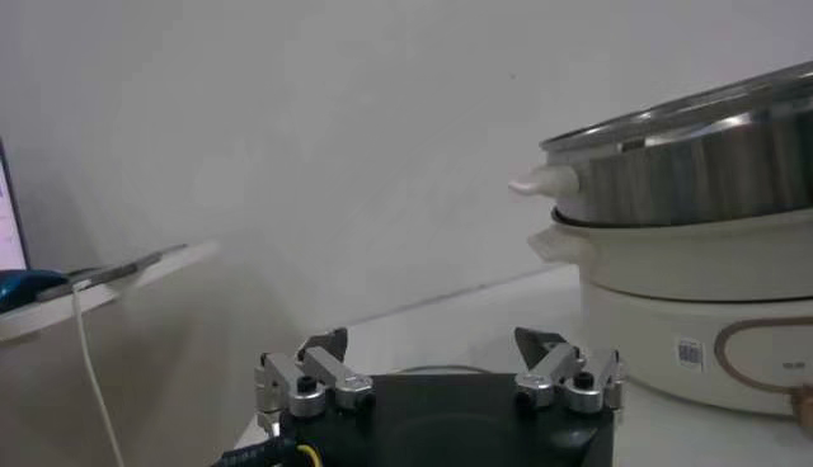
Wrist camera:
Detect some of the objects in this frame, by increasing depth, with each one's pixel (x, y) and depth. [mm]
stainless steel steamer pot: [742, 149], 238 mm
white electric cooker: [686, 223], 266 mm
blue computer mouse: [18, 288], 400 mm
computer monitor: [13, 253], 641 mm

